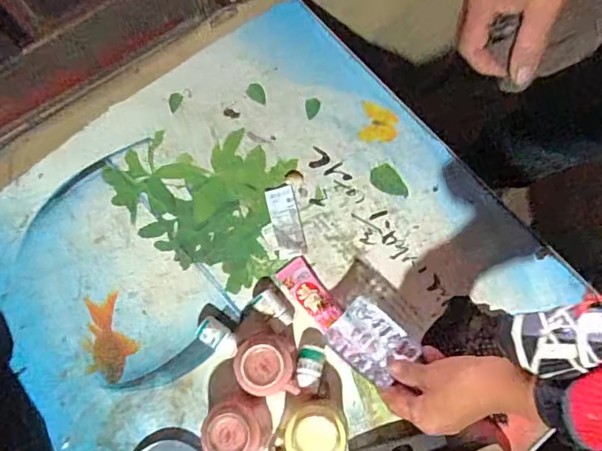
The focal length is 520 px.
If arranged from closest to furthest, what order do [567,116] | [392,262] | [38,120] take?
[38,120] → [392,262] → [567,116]

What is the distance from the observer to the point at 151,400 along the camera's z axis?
0.554 meters

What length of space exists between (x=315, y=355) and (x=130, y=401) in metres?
0.207

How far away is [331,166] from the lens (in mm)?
612

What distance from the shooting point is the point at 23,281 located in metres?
0.585

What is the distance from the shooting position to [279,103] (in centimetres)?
63.1

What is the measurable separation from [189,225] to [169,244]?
3.2 cm

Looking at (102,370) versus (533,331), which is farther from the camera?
(102,370)

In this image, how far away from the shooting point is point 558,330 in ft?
1.124

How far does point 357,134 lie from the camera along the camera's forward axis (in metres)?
0.622

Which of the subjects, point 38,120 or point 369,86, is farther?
point 369,86

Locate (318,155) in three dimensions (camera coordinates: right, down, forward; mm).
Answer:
(20, -84, 614)

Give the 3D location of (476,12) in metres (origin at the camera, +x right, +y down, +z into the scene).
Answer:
(0.132, -0.160, 0.393)

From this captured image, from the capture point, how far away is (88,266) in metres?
0.586

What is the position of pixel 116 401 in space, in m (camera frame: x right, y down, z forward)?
(-0.201, 0.192, 0.554)

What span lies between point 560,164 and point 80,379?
29.45 inches

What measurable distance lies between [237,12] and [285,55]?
0.350 feet

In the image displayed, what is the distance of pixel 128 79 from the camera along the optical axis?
538 mm

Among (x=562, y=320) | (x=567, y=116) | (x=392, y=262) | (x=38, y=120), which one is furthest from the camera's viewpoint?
(x=567, y=116)

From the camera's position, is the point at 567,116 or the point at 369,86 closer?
the point at 369,86

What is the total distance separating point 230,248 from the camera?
59.1 cm

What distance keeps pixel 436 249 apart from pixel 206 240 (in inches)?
10.35

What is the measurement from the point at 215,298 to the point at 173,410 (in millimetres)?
127
